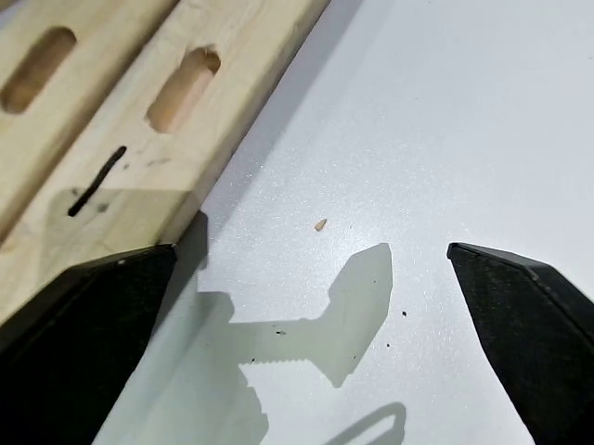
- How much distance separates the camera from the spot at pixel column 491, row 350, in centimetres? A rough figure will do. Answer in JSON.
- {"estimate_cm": 8}
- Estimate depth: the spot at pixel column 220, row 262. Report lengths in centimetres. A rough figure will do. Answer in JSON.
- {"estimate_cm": 12}
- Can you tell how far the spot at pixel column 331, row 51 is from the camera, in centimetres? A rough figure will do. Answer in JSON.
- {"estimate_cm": 13}
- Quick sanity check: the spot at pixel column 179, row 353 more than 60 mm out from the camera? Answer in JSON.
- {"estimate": true}
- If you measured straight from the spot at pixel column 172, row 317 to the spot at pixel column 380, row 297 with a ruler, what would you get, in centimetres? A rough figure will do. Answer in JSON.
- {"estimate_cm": 9}
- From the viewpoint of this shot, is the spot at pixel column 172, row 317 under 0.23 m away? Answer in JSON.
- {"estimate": true}
